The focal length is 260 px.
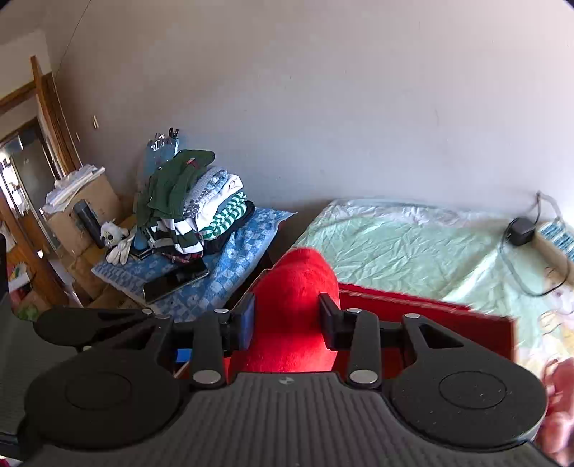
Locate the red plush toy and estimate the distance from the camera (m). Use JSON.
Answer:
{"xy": [294, 309], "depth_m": 0.121}

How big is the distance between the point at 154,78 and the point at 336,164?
2.391ft

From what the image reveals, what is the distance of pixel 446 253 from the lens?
0.428 m

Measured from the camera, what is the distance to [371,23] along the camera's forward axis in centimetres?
38.2

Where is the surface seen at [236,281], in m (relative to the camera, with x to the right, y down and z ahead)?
(-0.106, 0.100, 0.541)

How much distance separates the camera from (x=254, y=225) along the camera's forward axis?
0.670m

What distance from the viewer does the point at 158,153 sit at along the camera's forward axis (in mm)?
873

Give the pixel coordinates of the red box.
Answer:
(431, 316)

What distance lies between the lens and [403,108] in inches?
18.11

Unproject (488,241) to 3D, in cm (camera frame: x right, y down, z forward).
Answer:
(38.9, 1.6, 41.3)

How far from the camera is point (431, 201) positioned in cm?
53.7

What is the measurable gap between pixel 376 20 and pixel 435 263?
1.555 ft

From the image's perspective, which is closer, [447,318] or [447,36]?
[447,318]

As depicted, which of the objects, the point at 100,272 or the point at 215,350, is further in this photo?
the point at 100,272

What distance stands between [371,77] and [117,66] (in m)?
1.070

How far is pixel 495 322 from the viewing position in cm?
18.1

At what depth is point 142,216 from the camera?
22.33 inches

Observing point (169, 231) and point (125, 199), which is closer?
point (169, 231)

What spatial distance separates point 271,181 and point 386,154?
0.346 metres
